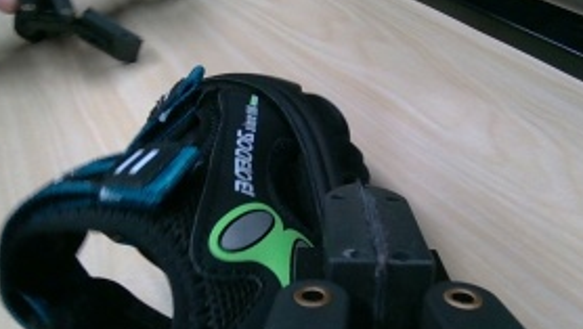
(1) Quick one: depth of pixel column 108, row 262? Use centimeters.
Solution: 22.3 cm
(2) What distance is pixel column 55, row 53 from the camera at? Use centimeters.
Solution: 39.6 cm
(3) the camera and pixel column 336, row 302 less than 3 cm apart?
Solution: No
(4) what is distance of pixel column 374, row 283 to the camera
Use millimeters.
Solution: 77 mm
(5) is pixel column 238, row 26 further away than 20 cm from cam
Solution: Yes
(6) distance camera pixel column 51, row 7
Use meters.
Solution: 0.322 m
